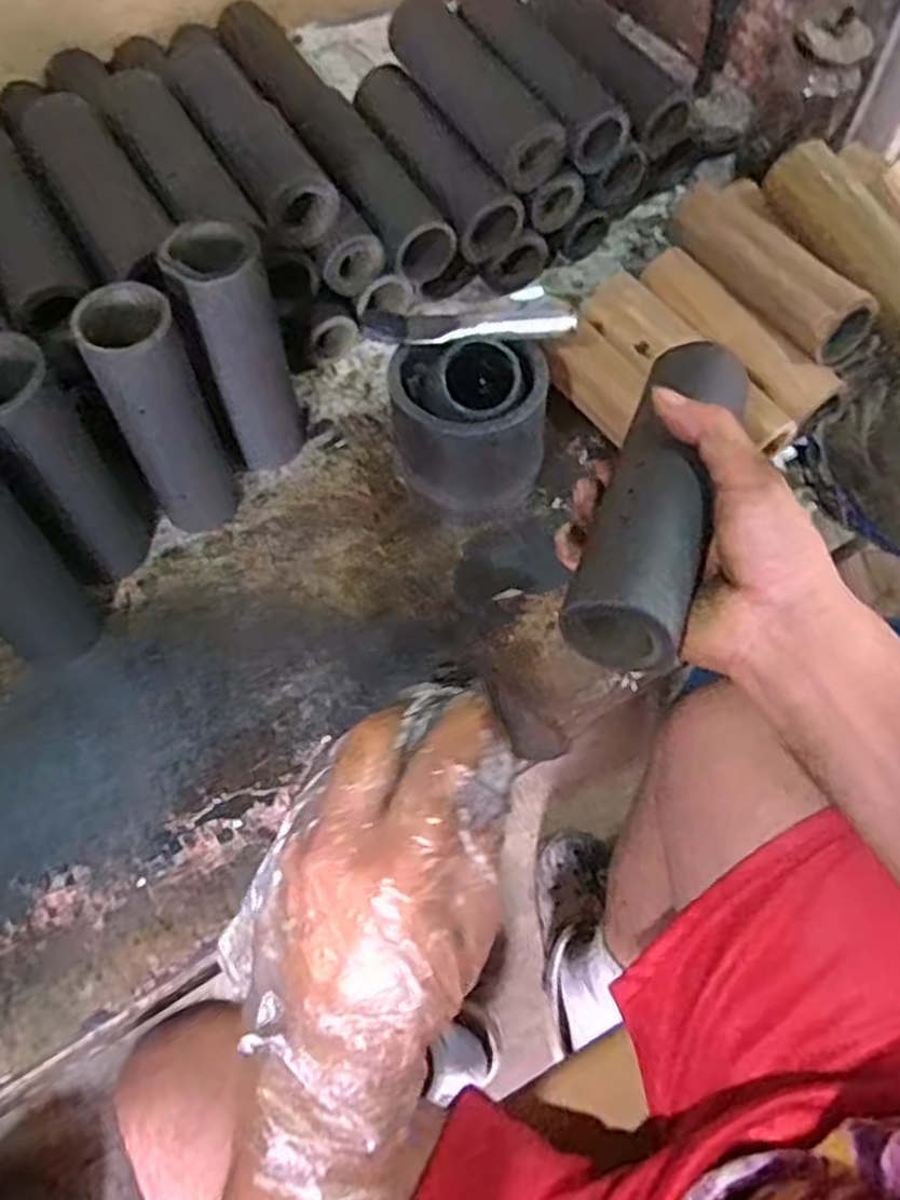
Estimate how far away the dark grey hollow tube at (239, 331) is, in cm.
54.5
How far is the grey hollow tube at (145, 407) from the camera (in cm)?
51.6
